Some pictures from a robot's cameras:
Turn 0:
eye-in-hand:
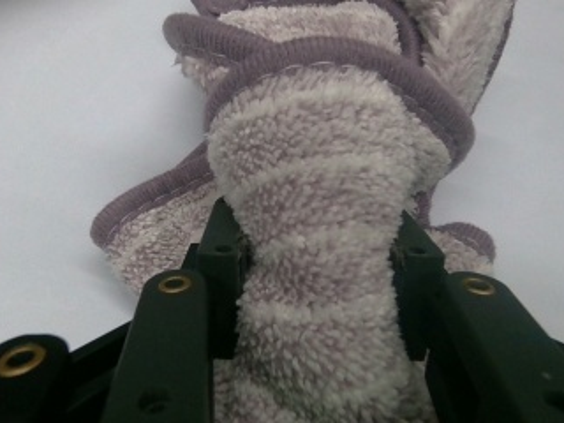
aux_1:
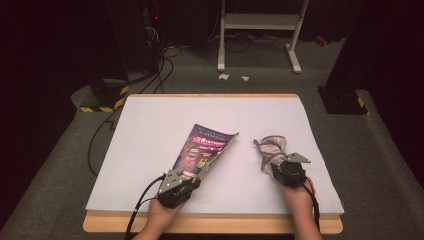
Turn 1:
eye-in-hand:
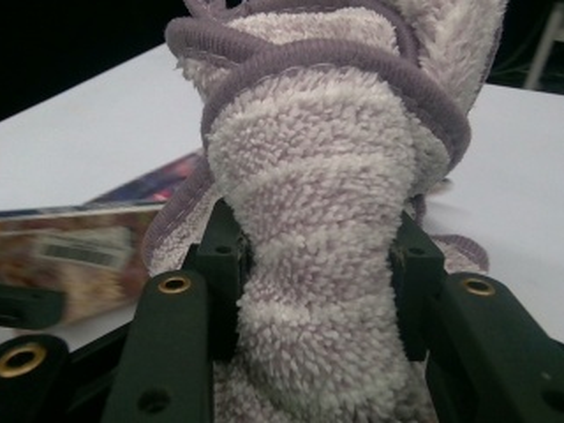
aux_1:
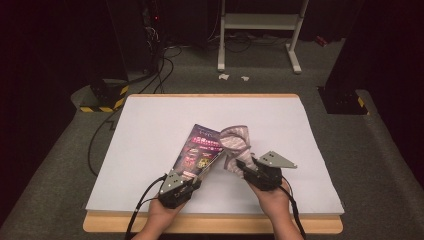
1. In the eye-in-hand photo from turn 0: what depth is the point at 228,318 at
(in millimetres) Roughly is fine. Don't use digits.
Seventy-six millimetres.
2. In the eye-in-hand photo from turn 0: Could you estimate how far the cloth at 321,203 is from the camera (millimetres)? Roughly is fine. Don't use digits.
Seventy-three millimetres.
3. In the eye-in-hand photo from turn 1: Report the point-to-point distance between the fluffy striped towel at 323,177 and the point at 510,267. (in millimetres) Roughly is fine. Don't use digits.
Two hundred fourteen millimetres.
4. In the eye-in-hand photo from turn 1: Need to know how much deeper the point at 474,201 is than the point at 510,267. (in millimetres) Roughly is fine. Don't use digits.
Forty-four millimetres.
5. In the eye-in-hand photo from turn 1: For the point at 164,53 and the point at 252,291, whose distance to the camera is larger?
The point at 164,53.
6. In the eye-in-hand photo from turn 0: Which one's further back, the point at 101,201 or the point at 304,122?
The point at 101,201.
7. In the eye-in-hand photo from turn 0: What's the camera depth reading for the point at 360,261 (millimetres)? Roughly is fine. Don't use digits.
Seventy-two millimetres.
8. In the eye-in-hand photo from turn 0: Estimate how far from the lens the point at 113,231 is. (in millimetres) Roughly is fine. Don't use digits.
Ninety-five millimetres.
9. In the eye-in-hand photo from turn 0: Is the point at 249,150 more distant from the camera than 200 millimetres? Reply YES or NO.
NO.
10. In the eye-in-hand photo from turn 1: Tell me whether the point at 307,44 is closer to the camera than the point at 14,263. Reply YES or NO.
YES.
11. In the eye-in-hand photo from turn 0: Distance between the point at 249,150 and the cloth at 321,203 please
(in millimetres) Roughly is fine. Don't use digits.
Eighteen millimetres.
